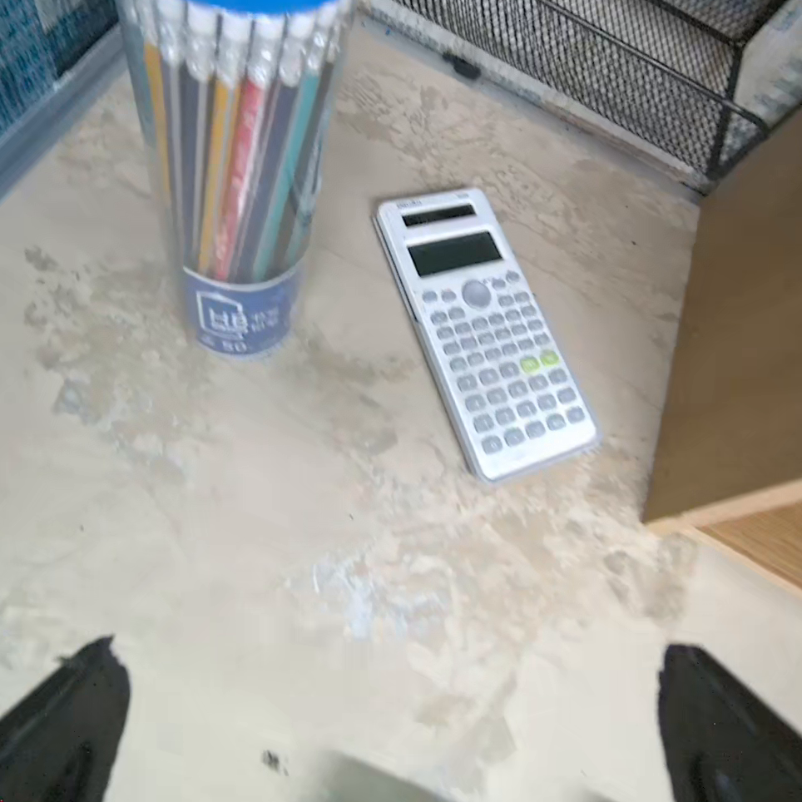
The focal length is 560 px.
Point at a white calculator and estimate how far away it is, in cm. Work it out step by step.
Position in the image: (502, 375)
Endpoints: (432, 194), (541, 466)
Size in the image = √((541 − 432)² + (466 − 194)²) = 293 px
Real size ≈ 17.0 cm
Distance = focal length × real size ÷ size in the image = 560 × 17.0 ÷ 293 = 32.5 cm
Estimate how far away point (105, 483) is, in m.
0.256
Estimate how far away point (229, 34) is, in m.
0.132
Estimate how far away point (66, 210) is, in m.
0.308
